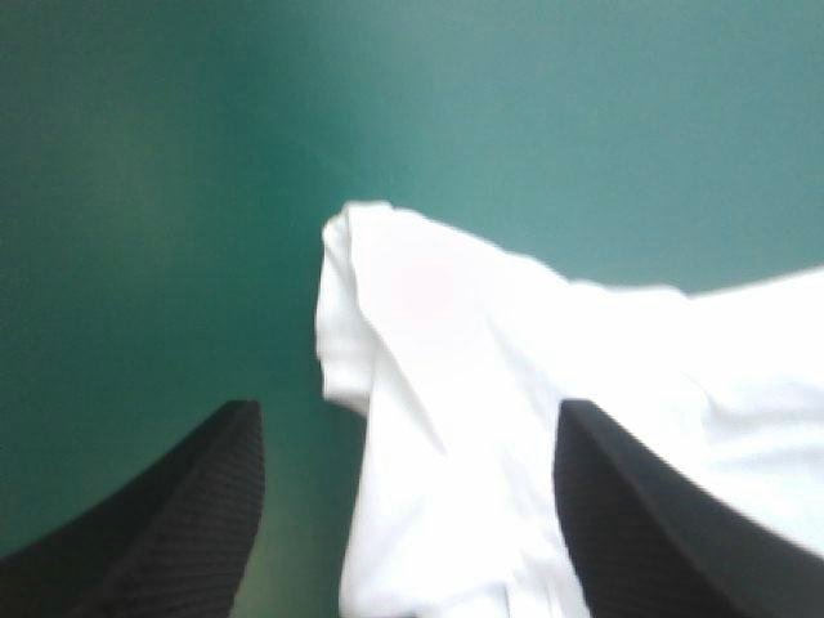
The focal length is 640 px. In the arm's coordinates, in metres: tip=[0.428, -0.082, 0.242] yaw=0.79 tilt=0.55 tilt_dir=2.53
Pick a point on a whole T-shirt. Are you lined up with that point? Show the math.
Whole T-shirt: at (456, 341)
Where the gripper would land: (447, 415)
Offset right in the picture ≈ 0.005 m
Offset up in the picture ≈ 0.030 m
Picture right, in the arm's axes = (cos(yaw), sin(yaw)) = (cos(0.79), sin(0.79)) = (0.704, 0.710)
Picture up, in the arm's axes = (-sin(yaw), cos(yaw)) = (-0.710, 0.704)
Move = offset right * picture right + offset up * picture up = 0.005 * (0.704, 0.710) + 0.030 * (-0.710, 0.704) = (-0.018, 0.025) m
New position = tip + move = (0.428, -0.082) + (-0.018, 0.025) = (0.410, -0.057) m
Length of the move = sqrt((-0.018)^2 + 0.025^2) = 0.031 m
Lined up (within 0.02 m)? 0.031 >= 0.02, so no
